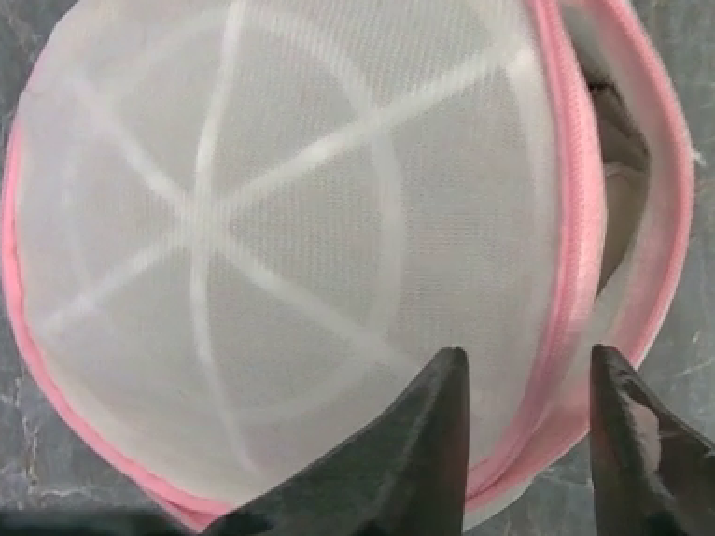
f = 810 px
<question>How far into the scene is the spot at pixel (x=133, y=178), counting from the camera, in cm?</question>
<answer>Around 17.9 cm</answer>
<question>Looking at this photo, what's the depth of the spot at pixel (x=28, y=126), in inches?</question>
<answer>Around 7.7 in</answer>
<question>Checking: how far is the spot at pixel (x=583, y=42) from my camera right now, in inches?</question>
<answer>Around 5.8 in</answer>
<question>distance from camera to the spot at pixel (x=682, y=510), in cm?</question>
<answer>Around 7.0 cm</answer>
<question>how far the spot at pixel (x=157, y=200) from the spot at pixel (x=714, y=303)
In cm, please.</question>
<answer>Around 16.2 cm</answer>
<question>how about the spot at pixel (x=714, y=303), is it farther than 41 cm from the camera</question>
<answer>No</answer>
